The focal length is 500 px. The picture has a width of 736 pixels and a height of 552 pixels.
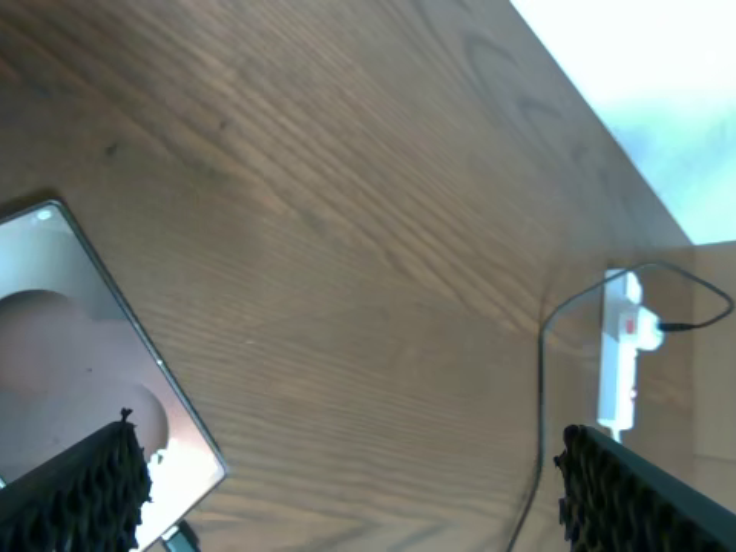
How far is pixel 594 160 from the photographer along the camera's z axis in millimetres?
679

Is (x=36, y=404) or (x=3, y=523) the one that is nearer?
(x=3, y=523)

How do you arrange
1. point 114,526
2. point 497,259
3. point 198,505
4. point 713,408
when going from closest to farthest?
point 114,526 < point 198,505 < point 497,259 < point 713,408

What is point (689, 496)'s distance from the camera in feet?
0.22

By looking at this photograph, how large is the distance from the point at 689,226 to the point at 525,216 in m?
0.62

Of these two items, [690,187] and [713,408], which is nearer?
[690,187]

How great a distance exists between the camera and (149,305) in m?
0.25

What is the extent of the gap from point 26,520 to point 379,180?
335mm

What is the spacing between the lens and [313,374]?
1.057 feet

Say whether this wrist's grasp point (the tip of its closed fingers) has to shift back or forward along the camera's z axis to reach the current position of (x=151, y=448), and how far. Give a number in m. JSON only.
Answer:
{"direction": "forward", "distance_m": 0.143}

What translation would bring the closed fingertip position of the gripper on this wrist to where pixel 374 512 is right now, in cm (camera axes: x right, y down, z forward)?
(0.6, 13.4, 25.6)

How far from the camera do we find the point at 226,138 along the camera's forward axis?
28.8 centimetres

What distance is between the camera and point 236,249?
290 millimetres

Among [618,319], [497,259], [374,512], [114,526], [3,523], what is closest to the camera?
[3,523]

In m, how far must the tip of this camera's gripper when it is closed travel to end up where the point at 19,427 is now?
0.18

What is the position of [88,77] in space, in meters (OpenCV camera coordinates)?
(-0.136, -0.096, 0.239)

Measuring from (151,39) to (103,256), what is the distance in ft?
0.39

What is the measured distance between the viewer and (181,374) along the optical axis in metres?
0.26

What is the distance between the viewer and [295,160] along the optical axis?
32.2 centimetres

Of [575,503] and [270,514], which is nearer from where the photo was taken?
[575,503]

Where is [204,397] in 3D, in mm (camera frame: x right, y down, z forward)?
(-89, 66, 269)

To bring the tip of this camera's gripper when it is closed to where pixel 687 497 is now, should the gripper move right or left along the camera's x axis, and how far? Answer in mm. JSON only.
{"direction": "right", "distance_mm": 44}

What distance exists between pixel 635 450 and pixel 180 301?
70.2 cm

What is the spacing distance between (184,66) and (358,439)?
0.846 feet

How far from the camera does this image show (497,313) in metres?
0.48

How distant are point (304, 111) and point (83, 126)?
13.9cm

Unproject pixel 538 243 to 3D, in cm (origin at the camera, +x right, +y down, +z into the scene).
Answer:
(18.9, -3.7, 55.1)
